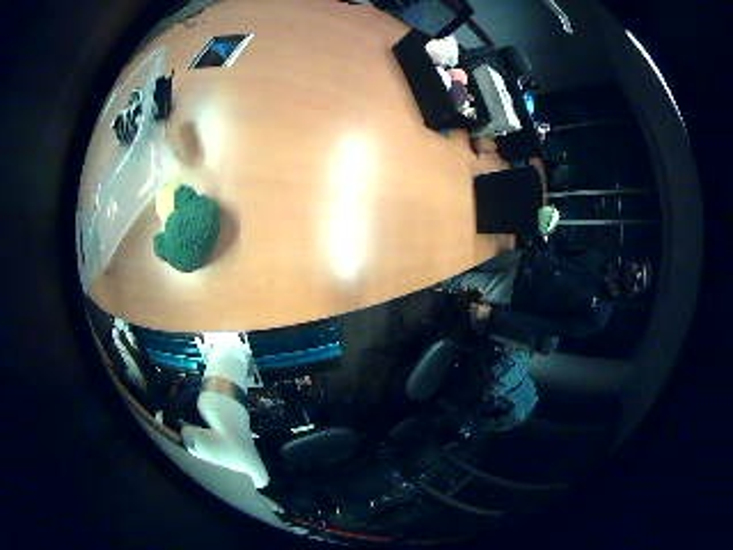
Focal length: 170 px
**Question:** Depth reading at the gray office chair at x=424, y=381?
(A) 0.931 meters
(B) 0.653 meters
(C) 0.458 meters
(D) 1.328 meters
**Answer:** A

